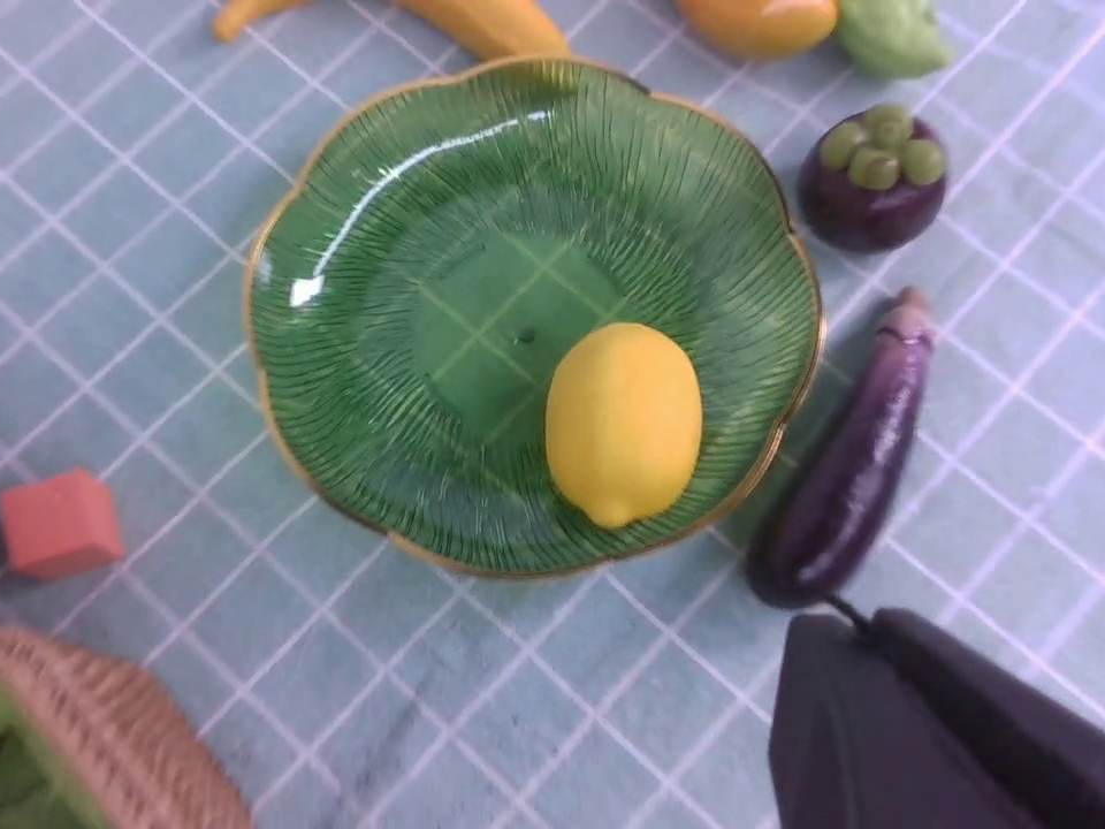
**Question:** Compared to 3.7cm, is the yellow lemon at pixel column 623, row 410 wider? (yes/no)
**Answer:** yes

